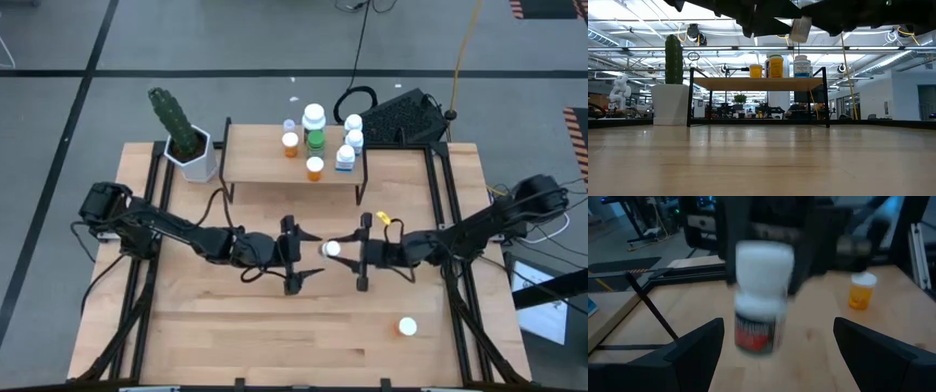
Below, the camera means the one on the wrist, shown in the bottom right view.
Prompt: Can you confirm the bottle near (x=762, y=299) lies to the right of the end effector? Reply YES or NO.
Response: NO

